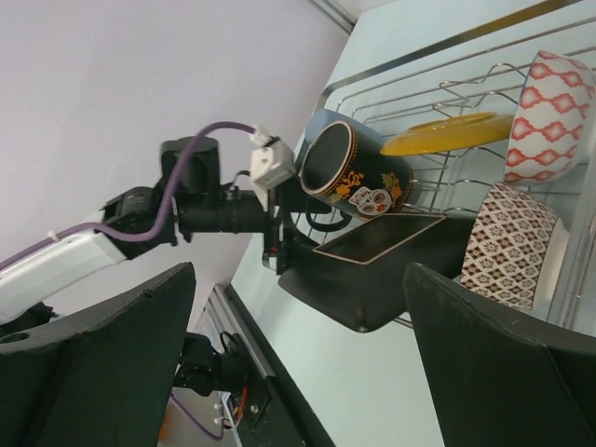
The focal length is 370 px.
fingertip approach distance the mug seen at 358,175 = 22.8 cm
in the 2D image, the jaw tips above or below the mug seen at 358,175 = below
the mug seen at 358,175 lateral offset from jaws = 7.5 cm to the right
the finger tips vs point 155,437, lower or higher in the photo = higher
